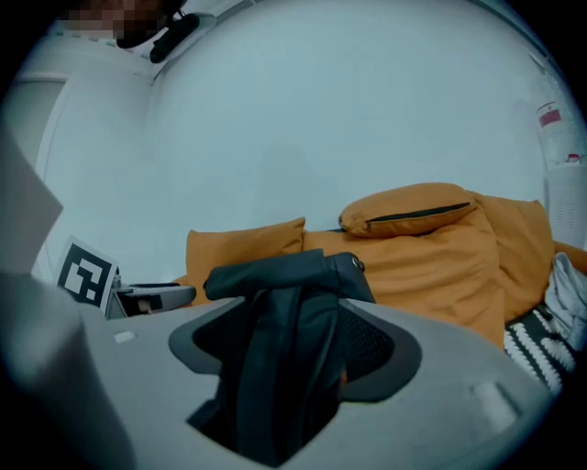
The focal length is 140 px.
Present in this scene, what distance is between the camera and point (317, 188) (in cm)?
46.0

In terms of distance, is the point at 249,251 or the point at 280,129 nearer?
the point at 249,251

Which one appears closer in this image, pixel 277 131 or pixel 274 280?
pixel 274 280

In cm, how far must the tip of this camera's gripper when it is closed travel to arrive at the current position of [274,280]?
11.5

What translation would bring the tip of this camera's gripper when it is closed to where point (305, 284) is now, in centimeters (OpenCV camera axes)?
(2.6, 2.6, 9.7)

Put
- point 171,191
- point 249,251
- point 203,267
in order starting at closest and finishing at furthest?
point 249,251, point 203,267, point 171,191

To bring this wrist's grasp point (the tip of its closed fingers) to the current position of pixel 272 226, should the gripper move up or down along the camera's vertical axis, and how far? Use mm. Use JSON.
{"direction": "up", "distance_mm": 70}

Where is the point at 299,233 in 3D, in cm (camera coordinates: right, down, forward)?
(1.5, 0.3, 35.2)

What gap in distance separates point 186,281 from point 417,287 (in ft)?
2.431

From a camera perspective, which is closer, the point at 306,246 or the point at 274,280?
the point at 274,280

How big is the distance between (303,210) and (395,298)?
1.251ft

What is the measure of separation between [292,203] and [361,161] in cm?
28.0

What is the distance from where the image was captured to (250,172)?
53.2 centimetres

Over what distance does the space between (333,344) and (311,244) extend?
0.234 meters

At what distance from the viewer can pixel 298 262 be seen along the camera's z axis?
22.4 cm

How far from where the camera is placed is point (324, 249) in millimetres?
323

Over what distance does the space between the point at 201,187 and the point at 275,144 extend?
1.518ft

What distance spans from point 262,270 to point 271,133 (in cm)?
51.8

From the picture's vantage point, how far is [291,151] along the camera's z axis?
1.526ft

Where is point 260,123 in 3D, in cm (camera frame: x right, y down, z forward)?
(-13.6, -45.4, 48.1)

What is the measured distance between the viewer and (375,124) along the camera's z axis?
354 mm

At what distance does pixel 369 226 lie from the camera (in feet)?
0.894

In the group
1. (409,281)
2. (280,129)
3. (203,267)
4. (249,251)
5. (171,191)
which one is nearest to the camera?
(409,281)

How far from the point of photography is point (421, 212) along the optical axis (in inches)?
9.26

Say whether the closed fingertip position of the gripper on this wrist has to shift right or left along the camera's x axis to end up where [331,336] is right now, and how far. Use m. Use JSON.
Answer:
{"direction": "right", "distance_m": 0.056}

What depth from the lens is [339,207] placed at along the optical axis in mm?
447

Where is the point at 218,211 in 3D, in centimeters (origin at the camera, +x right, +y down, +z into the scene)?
(-36.5, -10.3, 62.5)
